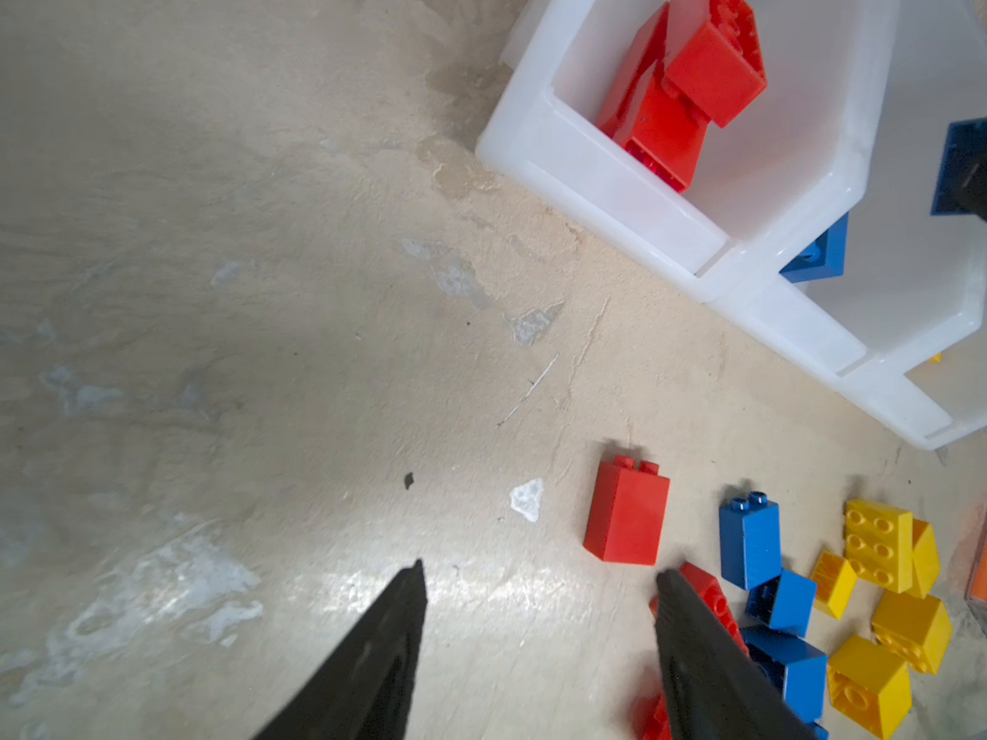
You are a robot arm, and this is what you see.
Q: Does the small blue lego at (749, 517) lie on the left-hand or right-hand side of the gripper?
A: right
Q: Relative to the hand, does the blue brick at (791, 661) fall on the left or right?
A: right
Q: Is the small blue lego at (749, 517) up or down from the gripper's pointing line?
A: down
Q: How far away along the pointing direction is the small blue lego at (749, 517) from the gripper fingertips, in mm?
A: 104 mm
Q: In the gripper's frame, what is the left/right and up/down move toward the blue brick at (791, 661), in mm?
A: 135 mm right and 146 mm down
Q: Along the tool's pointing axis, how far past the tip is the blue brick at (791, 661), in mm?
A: 67 mm
